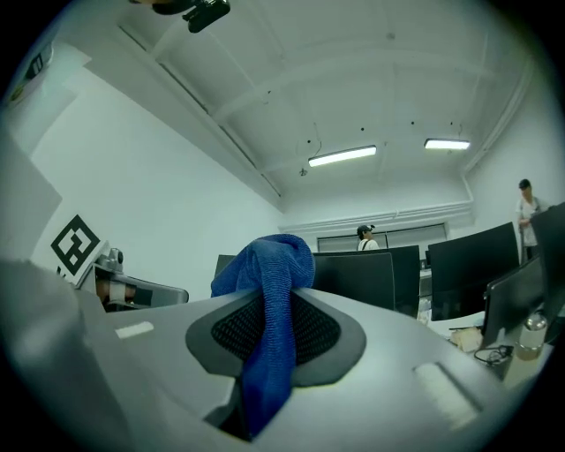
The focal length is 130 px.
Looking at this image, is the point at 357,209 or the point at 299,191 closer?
the point at 357,209

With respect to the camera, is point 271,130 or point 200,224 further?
point 271,130

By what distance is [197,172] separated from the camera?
1454 millimetres

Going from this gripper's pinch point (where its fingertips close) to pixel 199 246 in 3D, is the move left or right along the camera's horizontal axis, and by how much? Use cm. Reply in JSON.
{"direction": "left", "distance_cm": 91.4}

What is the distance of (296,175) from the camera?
11.050 feet

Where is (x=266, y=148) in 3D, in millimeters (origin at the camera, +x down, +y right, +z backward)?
(-1623, -345, -2708)

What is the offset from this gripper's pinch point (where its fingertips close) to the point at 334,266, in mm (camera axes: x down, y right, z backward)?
(49, 129, -186)

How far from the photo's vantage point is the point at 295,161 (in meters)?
2.682

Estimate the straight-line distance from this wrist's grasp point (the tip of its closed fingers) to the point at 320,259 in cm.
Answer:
23.4

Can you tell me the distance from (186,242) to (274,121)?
93.76 inches

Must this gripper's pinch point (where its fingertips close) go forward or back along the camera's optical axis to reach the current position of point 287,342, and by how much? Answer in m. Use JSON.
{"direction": "back", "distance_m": 0.030}

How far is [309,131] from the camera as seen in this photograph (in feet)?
7.338

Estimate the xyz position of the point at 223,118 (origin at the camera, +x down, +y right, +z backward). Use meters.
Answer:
(-1.832, -1.023, -1.896)

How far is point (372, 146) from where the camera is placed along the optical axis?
1.760 metres

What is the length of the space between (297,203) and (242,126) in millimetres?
2345

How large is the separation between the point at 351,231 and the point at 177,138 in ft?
11.958

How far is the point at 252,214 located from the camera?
244.9 centimetres

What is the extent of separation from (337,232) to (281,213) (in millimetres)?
1594

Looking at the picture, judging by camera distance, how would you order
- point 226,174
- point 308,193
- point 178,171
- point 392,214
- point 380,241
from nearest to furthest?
1. point 178,171
2. point 226,174
3. point 392,214
4. point 380,241
5. point 308,193

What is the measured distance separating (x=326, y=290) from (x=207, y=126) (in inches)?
110.81

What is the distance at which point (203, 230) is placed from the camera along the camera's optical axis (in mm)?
1435

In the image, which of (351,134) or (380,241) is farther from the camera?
(380,241)

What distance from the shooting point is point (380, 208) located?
8.765ft

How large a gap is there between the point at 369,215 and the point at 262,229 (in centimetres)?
230.5

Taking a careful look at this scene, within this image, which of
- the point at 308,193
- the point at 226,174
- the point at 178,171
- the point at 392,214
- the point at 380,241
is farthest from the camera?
the point at 308,193

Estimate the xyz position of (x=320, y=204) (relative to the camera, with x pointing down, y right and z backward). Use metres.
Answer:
(-0.476, 0.998, -3.402)

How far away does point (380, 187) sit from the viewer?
108.80 inches
